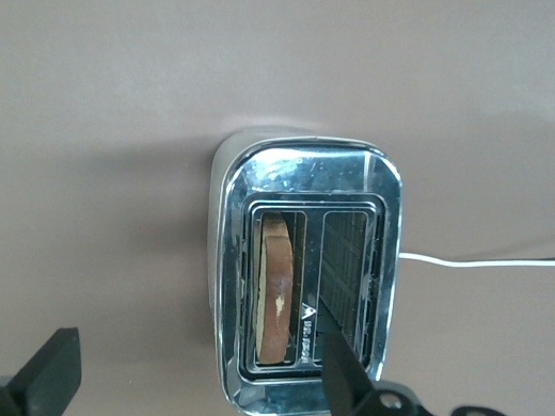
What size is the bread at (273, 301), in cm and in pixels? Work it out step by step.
Real size ≈ 11.7 cm
Edge pixels: (269, 364), (280, 215)
Apparent size = √((280 - 269)² + (364 - 215)²) = 149 px
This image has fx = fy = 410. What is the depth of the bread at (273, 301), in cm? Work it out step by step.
Distance = focal length · real size / apparent size = 410 · 11.7 / 149 = 32.2 cm
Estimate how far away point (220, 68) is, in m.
0.483
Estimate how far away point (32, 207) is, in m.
0.491
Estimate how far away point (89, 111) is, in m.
0.478
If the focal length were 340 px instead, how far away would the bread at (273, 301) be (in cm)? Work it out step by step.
Distance = focal length · real size / apparent size = 340 · 11.7 / 149 = 26.7 cm
